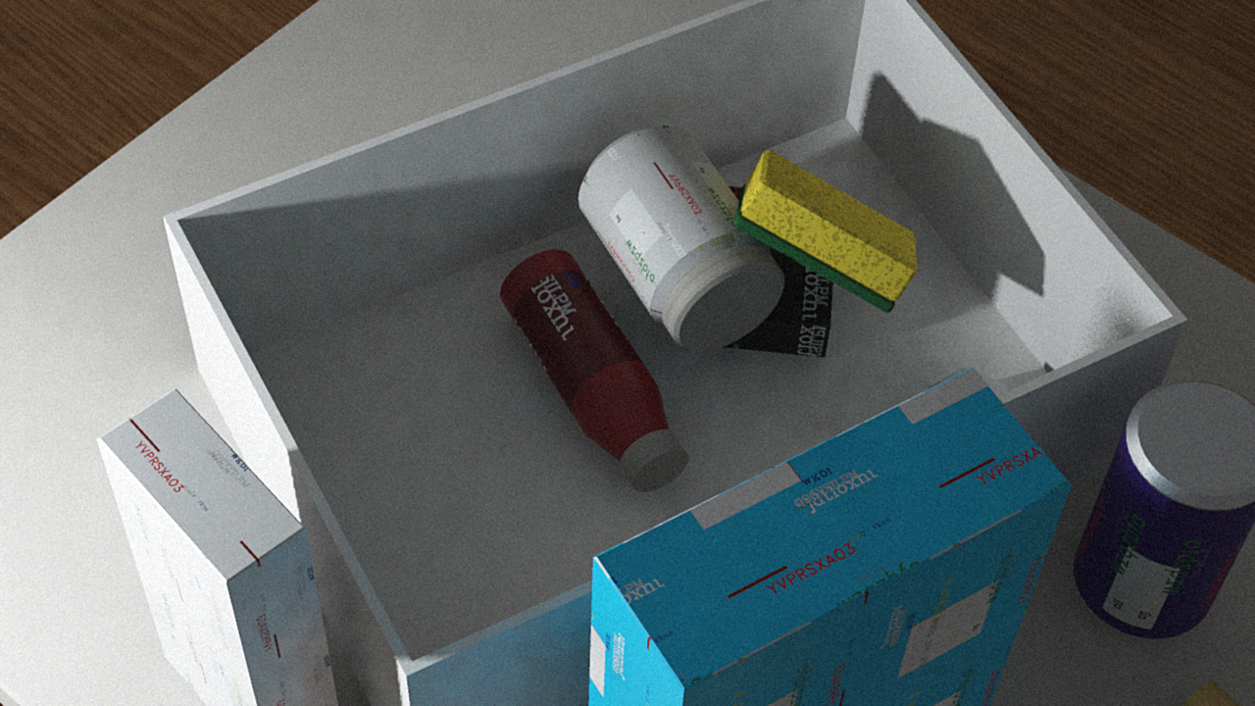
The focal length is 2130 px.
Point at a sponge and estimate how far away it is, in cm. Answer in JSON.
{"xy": [827, 230], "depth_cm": 99.2}
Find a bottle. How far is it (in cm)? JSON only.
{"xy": [593, 367], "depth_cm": 101.1}
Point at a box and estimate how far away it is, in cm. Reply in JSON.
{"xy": [219, 562], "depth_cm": 78.7}
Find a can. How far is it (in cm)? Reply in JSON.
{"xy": [1170, 511], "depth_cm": 89.6}
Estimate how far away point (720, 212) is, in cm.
100.3
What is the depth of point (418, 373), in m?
1.056
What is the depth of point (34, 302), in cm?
107.8
